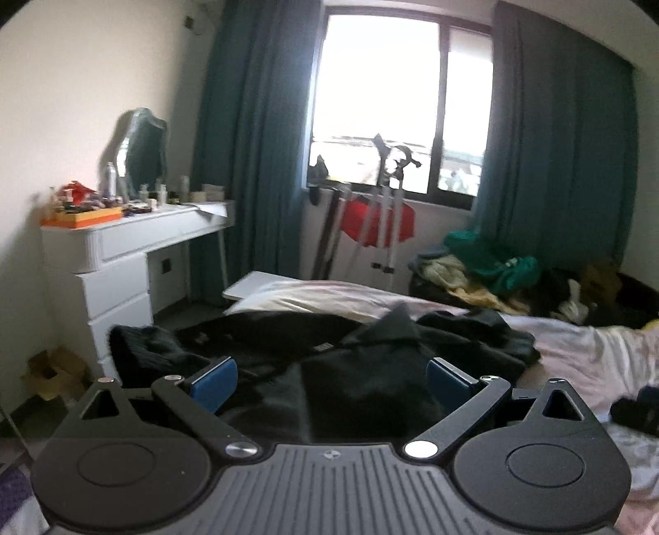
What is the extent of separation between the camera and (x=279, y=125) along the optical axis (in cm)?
170.2

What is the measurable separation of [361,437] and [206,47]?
92.63 inches

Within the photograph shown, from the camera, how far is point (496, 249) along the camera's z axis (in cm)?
161.1

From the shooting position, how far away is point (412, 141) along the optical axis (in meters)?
1.815

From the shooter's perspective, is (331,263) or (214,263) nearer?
(331,263)

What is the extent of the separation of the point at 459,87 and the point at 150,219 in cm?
198.7

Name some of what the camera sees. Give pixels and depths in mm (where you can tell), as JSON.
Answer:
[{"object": "white dresser", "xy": [124, 264], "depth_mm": 1003}, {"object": "black garment", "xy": [313, 354]}, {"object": "tripod", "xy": [387, 214]}]

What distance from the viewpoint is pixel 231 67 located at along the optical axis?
1.605 metres

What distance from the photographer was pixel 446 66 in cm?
156.9

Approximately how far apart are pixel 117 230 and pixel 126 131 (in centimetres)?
64.4

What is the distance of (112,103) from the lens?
102.0 cm

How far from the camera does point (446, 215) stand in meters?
1.767

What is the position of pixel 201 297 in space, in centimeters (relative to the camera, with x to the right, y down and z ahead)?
(-95.1, 7.5, 208.0)

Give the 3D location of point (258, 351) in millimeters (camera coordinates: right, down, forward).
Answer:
(-123, 107, 494)

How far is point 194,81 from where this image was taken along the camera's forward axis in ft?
5.072

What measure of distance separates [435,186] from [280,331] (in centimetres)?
171.0

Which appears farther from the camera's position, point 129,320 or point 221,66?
point 221,66

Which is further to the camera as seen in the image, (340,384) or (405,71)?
(405,71)
